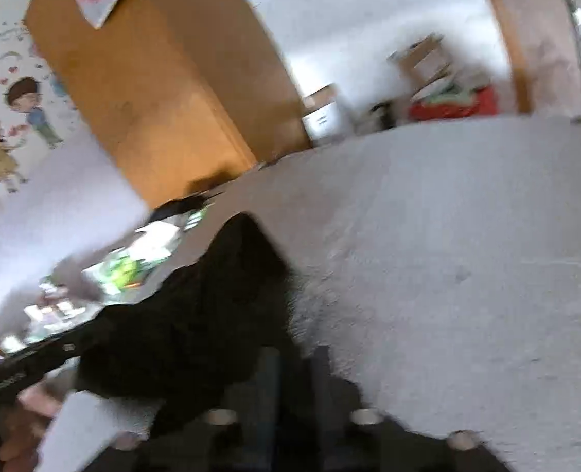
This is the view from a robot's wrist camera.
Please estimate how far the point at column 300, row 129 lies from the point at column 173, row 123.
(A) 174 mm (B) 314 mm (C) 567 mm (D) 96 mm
(C)
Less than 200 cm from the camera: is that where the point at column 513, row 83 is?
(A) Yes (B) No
(A)
